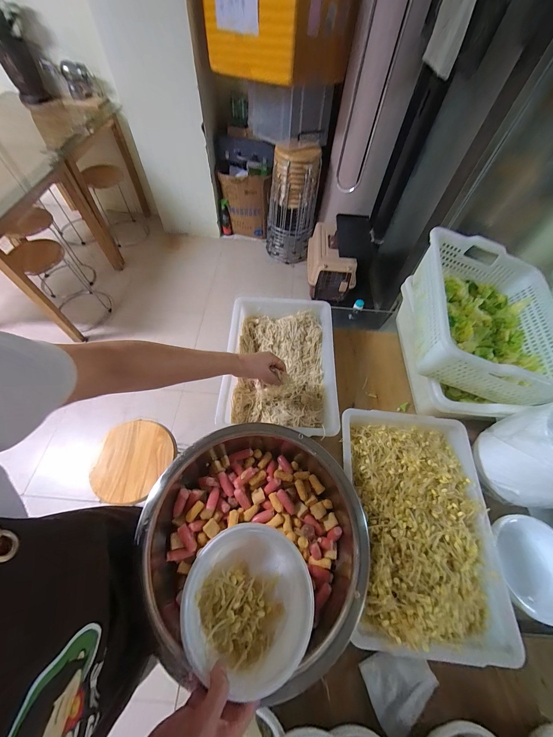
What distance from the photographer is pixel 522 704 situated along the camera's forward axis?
464 mm

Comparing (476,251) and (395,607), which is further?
(476,251)

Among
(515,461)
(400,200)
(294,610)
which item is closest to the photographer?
(294,610)

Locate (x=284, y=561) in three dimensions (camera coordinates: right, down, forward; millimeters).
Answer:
(13, 293, 403)

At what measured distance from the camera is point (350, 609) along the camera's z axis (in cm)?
41.5

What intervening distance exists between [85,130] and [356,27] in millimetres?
1736

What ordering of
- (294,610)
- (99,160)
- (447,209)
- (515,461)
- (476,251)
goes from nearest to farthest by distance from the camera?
(294,610) → (515,461) → (476,251) → (447,209) → (99,160)

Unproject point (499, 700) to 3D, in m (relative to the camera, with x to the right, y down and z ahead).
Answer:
(0.403, 0.601, 0.481)

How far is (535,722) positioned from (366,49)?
102.18 inches

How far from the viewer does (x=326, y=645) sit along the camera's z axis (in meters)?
0.396

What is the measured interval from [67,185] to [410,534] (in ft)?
8.125

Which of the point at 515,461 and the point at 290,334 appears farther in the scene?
the point at 290,334

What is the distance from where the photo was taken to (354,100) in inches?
63.82

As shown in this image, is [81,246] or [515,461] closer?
[515,461]

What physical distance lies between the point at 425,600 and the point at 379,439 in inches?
10.72

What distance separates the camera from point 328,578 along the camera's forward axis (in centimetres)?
48.3

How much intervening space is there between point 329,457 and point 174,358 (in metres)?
0.343

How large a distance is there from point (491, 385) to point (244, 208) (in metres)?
2.540

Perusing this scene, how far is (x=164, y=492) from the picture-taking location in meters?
0.486

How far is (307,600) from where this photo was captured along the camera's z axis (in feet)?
1.156

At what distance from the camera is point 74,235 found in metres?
2.153

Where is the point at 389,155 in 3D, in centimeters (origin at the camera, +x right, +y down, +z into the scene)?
(70.5, -133.0, 166.2)

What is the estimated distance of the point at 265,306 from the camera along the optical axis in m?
0.790
